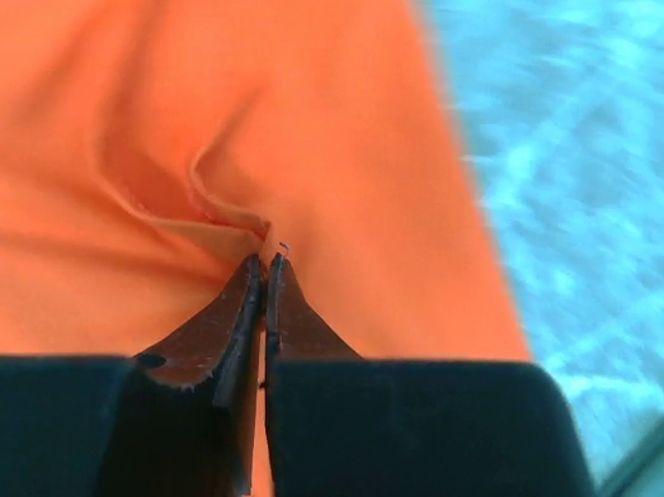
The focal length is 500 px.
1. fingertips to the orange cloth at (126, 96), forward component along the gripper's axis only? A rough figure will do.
5 cm in the pointing direction.
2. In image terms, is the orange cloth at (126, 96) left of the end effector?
Yes.
